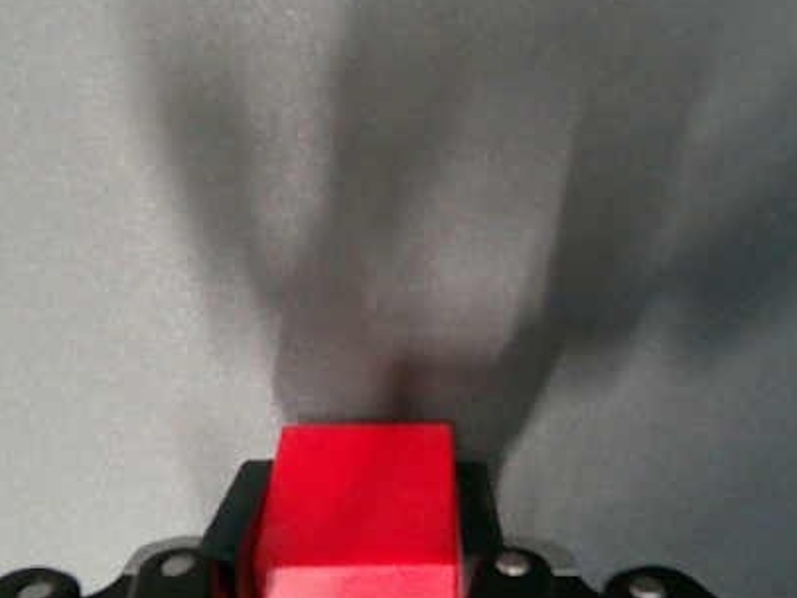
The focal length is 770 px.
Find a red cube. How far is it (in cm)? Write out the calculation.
Location: (360, 555)
Opposite edges: (255, 555), (460, 555)
Size in the image = 460 - 255 = 205 px
Physical size ~ 3.5 cm
Distance = focal length * physical size / size in the image = 770 * 3.5 / 205 = 13.1 cm
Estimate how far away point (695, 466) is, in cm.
16.4
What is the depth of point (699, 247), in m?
0.137
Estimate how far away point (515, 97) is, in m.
0.124
